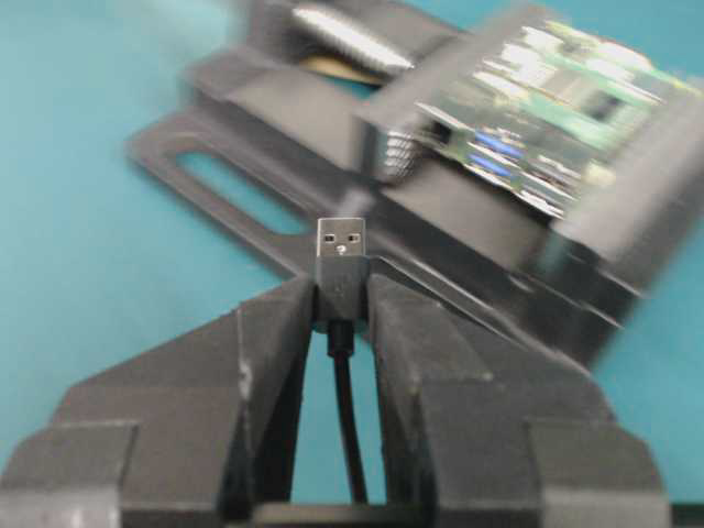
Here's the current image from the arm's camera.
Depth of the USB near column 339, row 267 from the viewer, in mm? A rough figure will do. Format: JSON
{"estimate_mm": 163}
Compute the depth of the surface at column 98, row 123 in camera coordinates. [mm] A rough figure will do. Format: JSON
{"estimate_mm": 299}
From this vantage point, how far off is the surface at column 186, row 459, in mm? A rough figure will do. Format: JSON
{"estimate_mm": 70}
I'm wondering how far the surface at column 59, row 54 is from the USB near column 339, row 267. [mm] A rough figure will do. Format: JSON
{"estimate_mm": 235}
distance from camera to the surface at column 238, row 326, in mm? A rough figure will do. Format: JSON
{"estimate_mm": 106}
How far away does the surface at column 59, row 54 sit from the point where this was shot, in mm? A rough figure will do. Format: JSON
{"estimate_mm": 330}
